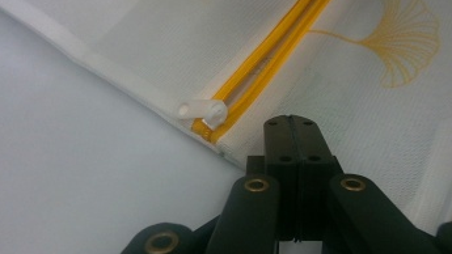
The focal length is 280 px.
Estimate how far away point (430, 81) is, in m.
0.124
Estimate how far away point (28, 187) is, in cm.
10.7
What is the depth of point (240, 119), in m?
0.105
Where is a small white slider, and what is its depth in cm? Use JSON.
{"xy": [208, 110], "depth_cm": 10.1}
